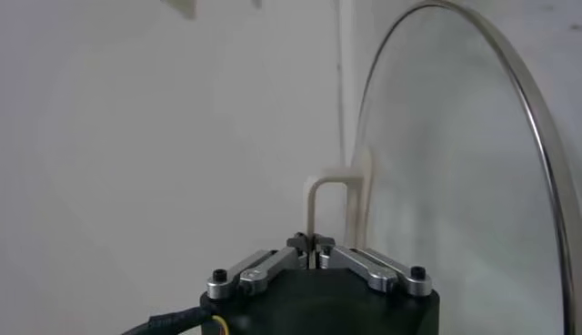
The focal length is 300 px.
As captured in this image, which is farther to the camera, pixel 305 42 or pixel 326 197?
pixel 326 197

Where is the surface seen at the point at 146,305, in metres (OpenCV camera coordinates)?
(-0.312, 0.286, 0.629)

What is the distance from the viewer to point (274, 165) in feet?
1.909

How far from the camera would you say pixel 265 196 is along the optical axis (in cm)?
59.2

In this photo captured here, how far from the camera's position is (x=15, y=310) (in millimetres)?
619

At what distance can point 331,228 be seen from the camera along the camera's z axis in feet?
1.993

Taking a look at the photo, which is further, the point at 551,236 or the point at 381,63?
the point at 381,63

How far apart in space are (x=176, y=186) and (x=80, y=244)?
0.236 m

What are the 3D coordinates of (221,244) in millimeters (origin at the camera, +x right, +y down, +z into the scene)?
(-148, 150, 608)

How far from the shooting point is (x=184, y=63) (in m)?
0.546

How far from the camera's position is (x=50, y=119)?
0.555 metres

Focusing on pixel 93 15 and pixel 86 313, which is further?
pixel 86 313

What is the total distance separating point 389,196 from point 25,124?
2.163 ft

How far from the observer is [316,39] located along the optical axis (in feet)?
1.783

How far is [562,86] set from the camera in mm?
119

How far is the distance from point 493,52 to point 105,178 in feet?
2.101

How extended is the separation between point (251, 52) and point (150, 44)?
183 mm

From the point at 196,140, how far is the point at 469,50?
1.613ft

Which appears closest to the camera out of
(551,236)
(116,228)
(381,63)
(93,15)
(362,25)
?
(551,236)

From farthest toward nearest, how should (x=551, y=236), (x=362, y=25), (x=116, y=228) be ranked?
(x=116, y=228) > (x=362, y=25) > (x=551, y=236)

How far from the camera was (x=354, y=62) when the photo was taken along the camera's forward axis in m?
0.446

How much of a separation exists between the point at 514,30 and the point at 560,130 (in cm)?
5.1

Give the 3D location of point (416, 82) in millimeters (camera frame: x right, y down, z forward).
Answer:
(100, -72, 243)
